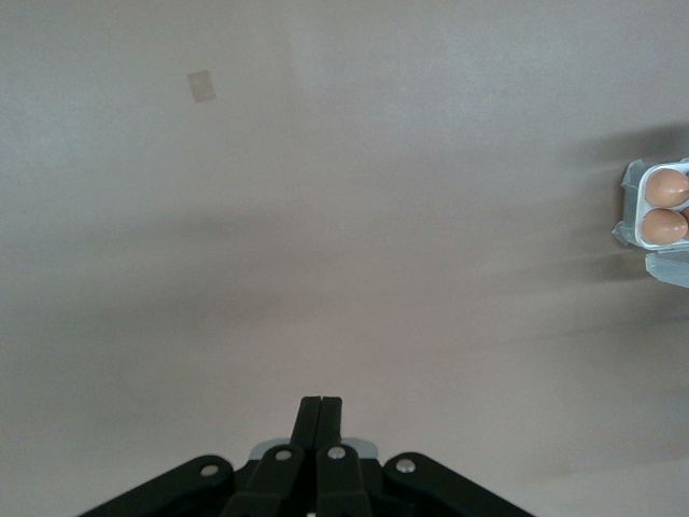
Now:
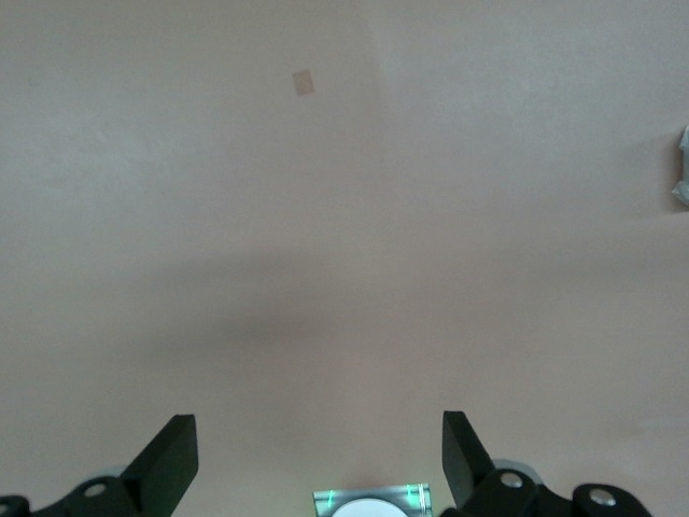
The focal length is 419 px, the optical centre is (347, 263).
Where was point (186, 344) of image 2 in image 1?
[65, 391]
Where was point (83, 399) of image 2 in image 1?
out of view
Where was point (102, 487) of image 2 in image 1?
on the gripper
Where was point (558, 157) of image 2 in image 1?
[496, 189]
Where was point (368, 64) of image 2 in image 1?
[282, 69]
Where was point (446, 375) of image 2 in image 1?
[370, 421]
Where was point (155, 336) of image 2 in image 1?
[24, 383]
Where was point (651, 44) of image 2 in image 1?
[598, 71]
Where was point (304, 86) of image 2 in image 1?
[202, 91]
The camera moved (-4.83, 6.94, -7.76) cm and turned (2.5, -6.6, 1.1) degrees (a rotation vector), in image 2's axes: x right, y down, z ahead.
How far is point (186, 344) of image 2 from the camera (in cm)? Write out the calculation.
In image 1: (65, 391)
Lens distortion: small
Corrected for the turn = (65, 391) rotated by (-2.5, 6.6, -1.1) degrees = (130, 407)
Disparity in y = 407 - 344 = 63 px
Pixels from centre = 407 - 263 = 144 px
Depth = (focal length * move down - pixels from centre * move ahead) / disparity = (419 * 6.94 - 144 * (-7.76)) / 63 = (2907.86 - (-1117.44)) / 63 = 4025.3 / 63 = 63.9 cm
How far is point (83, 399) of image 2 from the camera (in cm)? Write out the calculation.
In image 1: out of view, so can't triangulate
Estimated depth ~ 66.9 cm
